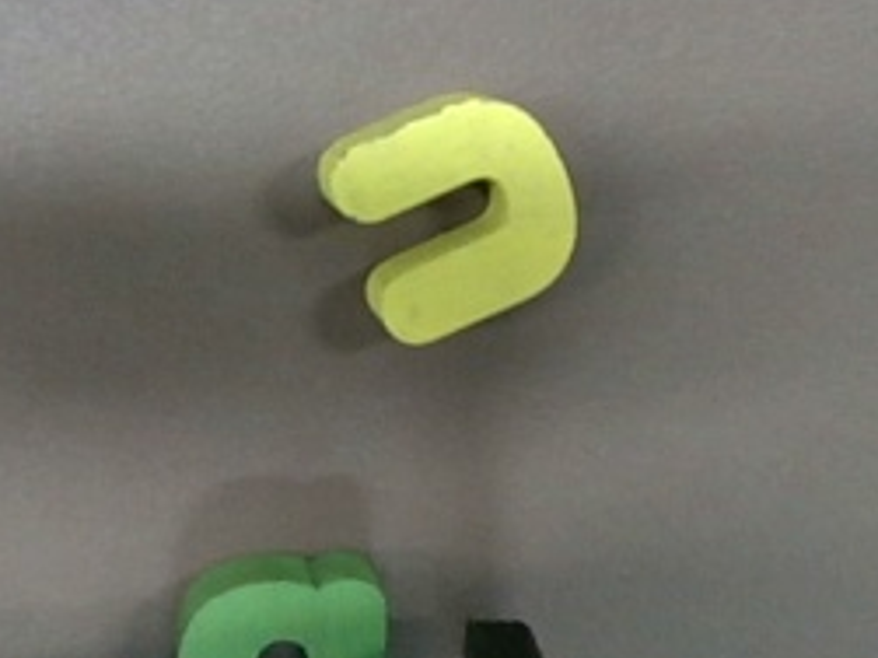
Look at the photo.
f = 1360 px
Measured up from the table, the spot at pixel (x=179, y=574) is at zero centimetres.
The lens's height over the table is fourteen centimetres.
